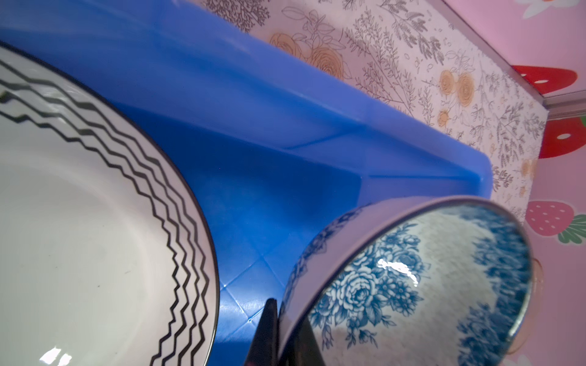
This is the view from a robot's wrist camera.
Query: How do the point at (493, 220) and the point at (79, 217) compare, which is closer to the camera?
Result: the point at (493, 220)
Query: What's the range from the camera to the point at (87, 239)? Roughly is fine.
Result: 11 cm
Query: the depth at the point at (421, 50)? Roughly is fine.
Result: 23 cm
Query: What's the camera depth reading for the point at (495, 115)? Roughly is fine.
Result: 30 cm
